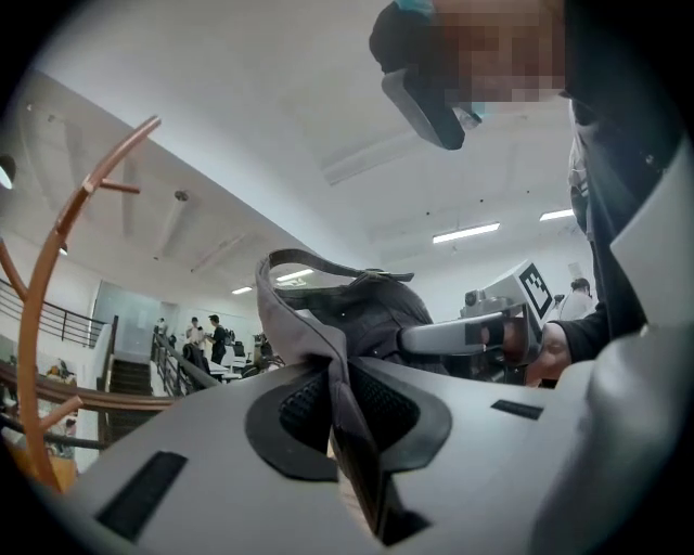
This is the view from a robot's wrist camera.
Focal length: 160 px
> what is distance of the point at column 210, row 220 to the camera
256.7 centimetres
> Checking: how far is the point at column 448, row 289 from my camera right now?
344.5 centimetres
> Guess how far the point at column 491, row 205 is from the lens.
250.4 centimetres
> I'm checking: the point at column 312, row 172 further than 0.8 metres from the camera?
yes
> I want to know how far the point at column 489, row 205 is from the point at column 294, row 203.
360.3 centimetres
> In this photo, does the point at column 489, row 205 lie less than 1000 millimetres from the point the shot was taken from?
no
